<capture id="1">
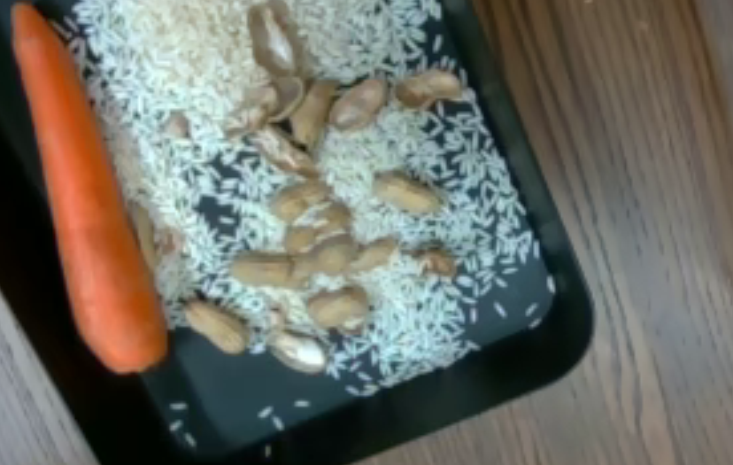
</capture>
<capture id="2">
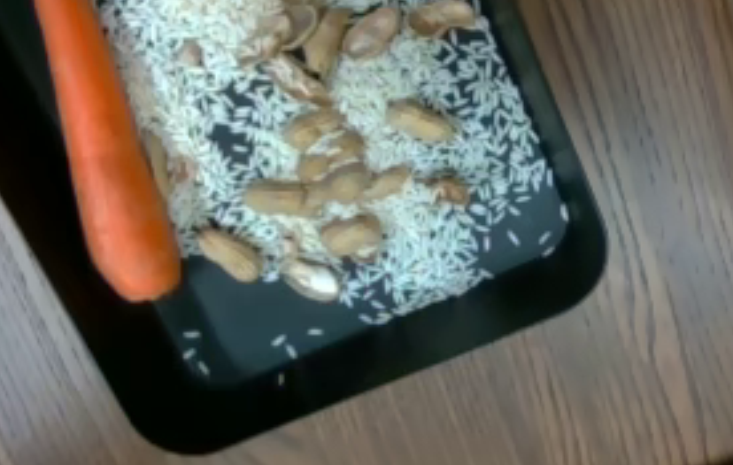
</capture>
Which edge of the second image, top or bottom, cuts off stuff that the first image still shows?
Top.

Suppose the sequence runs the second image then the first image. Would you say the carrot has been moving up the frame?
No.

